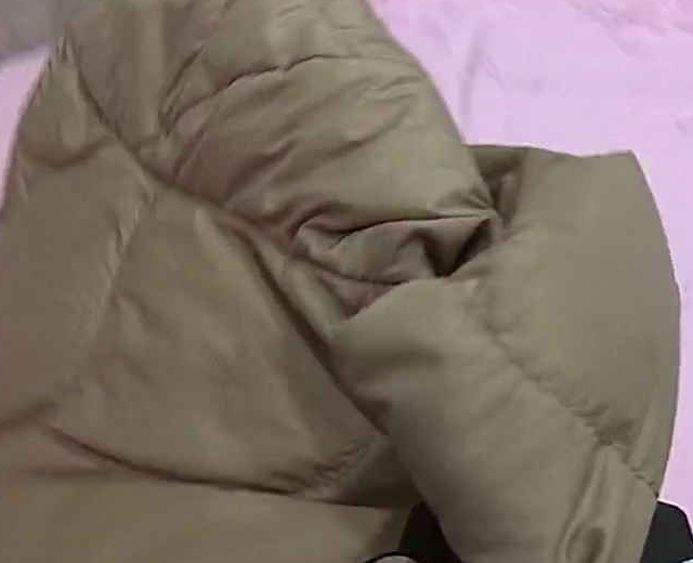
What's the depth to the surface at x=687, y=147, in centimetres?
The surface at x=687, y=147 sits 51.8 centimetres from the camera.
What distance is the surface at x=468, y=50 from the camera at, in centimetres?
The distance from the camera to the surface at x=468, y=50 comes out to 64.8 centimetres.
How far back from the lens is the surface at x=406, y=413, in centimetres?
The distance from the camera to the surface at x=406, y=413 comes out to 7.5 centimetres.
